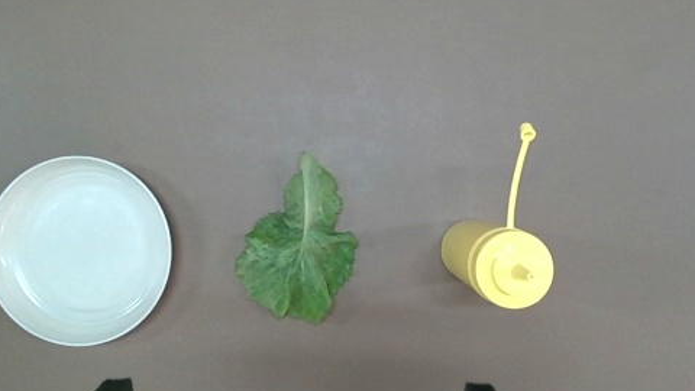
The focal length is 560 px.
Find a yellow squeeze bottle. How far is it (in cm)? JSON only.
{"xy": [500, 264], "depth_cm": 42.8}
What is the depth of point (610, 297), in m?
0.59
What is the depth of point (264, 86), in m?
0.60
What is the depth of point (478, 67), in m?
0.60
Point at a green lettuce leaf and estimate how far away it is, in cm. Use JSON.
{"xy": [298, 257], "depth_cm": 58.0}
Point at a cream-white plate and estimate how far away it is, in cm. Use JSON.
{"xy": [77, 251], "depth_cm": 59.5}
